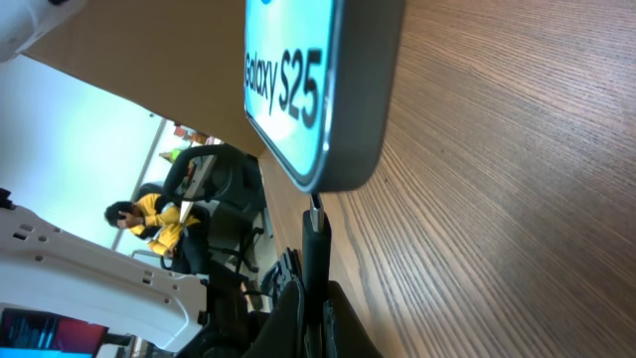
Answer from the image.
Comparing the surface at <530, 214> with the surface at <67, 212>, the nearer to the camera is the surface at <530, 214>.
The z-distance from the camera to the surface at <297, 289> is 0.08 meters.
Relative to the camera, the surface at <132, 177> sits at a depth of 2.15 meters.
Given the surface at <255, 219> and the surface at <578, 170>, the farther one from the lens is the surface at <255, 219>.
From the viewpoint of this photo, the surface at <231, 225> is 2.20 meters away.
